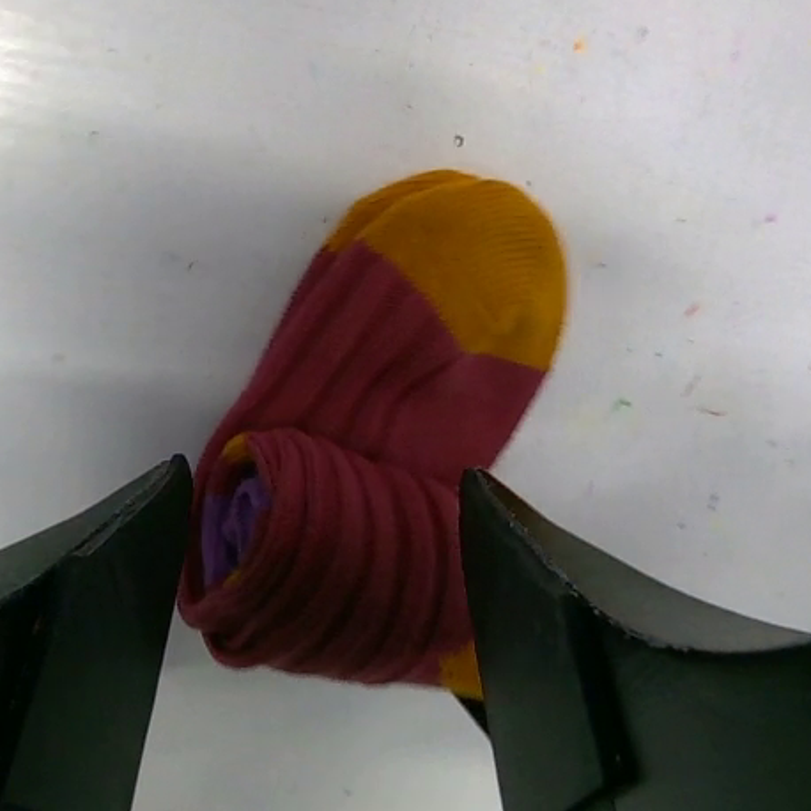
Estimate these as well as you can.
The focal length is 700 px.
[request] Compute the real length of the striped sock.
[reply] 12.3 centimetres
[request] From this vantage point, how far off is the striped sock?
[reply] 17.1 centimetres
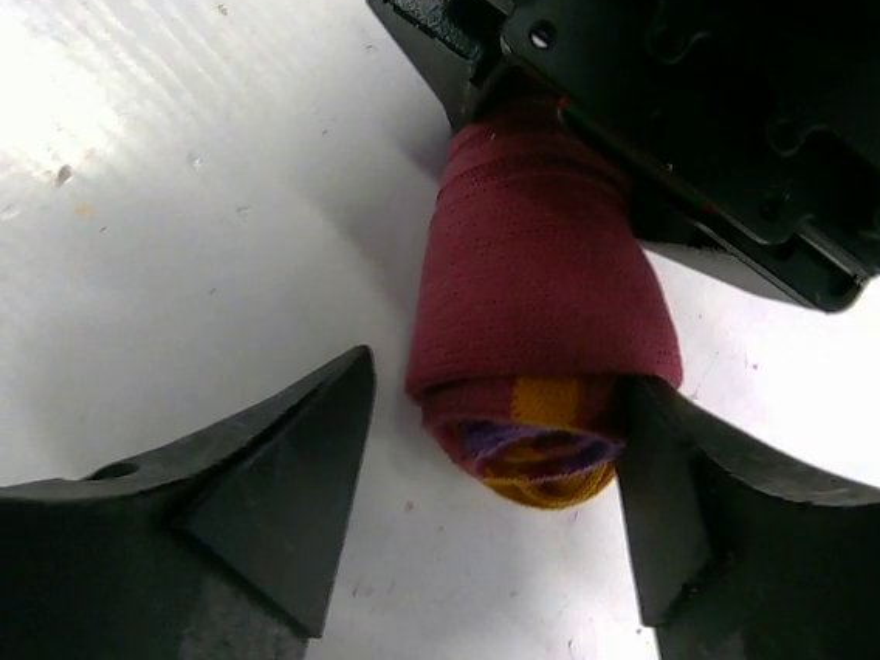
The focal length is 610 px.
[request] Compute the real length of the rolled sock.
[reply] 9.4 centimetres
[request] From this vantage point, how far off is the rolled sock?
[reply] 12.7 centimetres
